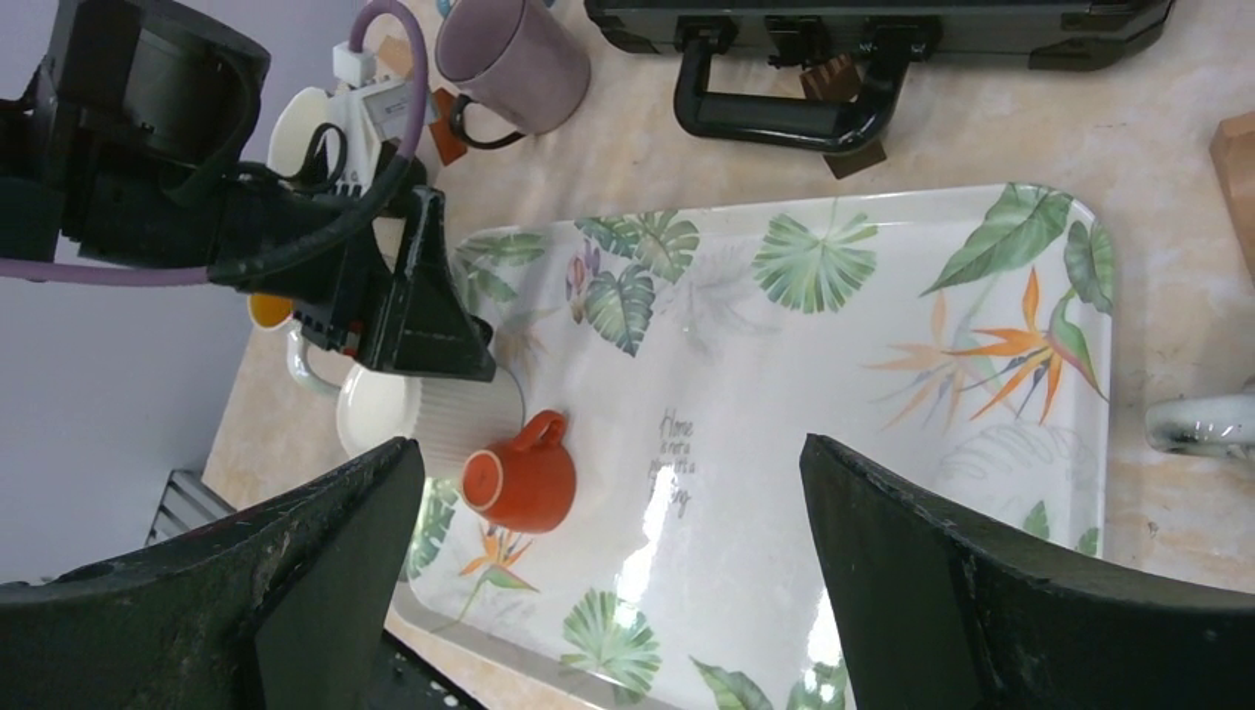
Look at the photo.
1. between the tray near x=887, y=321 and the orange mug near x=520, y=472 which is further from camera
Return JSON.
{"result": "orange mug"}
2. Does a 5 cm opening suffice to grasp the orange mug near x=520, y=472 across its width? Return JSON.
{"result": false}
